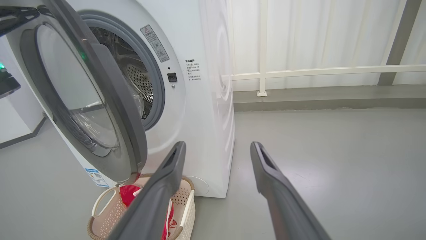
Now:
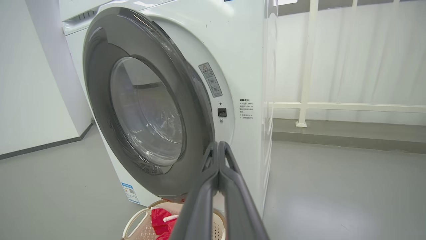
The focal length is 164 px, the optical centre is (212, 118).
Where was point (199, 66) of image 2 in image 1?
[141, 29]
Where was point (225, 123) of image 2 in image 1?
[177, 88]
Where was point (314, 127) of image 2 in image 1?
[273, 95]
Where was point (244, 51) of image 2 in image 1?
[181, 8]
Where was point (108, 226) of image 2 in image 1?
[78, 214]
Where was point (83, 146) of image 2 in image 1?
[39, 141]
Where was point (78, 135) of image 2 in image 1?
[31, 131]
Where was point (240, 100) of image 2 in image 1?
[186, 61]
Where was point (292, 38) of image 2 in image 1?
[247, 8]
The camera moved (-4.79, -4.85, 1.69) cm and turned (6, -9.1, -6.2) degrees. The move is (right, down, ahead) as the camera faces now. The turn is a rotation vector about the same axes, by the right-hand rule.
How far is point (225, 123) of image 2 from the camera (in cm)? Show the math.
In image 1: (177, 88)
Lens distortion: small
With the camera's turn undone = (177, 88) rotated by (-6, 9.1, 6.2) degrees = (206, 104)
Shift in x = 206 − 225 = -19 px
Pixels from centre = 206 − 212 = -6 px
Depth = (focal length × move right − pixels from centre × move ahead) / shift = (164 × (-4.79) − (-6) × 1.69) / (-19) = (-785.56 − (-10.14)) / (-19) = -775.42 / (-19) = 40.8 cm
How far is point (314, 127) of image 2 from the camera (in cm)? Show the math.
In image 1: (273, 95)
Lens distortion: small
With the camera's turn undone = (273, 95) rotated by (-6, 9.1, 6.2) degrees = (306, 120)
Shift in x = 306 − 314 = -8 px, too small to triangulate
Estimated depth ≈ 111.8 cm
